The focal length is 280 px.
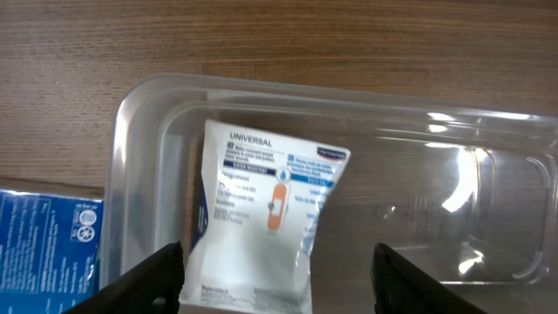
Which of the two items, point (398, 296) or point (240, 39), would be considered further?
point (240, 39)

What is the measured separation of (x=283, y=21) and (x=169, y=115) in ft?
0.343

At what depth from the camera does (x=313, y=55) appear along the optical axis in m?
0.205

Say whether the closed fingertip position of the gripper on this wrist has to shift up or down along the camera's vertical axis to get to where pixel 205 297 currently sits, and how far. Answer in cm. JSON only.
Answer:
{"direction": "down", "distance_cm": 4.6}

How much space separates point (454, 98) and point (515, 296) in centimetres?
17.6

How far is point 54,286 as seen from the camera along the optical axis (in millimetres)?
159

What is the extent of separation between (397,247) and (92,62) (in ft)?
0.845

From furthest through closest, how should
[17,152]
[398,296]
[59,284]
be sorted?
[17,152], [59,284], [398,296]

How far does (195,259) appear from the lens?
0.160 metres

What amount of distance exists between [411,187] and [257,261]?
135 millimetres

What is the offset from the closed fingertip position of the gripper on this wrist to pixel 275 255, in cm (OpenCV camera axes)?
(-0.1, 2.2, 6.8)

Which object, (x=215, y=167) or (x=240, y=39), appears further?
(x=240, y=39)

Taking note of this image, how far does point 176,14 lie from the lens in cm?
19.3

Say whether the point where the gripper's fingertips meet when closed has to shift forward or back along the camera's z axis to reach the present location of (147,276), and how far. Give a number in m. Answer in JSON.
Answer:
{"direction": "back", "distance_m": 0.024}

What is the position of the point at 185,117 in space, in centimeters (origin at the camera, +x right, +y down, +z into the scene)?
(-6.6, -2.8, 19.7)

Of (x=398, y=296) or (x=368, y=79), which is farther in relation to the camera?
(x=368, y=79)

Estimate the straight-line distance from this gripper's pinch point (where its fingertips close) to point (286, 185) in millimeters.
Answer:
71

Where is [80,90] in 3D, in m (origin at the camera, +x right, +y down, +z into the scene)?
(-0.133, -0.045, 0.187)

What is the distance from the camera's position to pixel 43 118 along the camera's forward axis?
0.607 feet

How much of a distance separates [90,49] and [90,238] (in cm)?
12.3

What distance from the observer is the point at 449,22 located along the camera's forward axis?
8.64 inches

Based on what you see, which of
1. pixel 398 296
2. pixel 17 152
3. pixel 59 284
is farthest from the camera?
pixel 17 152

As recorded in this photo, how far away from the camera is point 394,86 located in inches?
8.45

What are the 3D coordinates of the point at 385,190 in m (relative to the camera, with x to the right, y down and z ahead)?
(0.082, 0.025, 0.218)

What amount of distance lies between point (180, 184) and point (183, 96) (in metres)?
0.061

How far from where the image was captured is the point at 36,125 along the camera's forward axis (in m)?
0.185

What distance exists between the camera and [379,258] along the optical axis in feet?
0.287
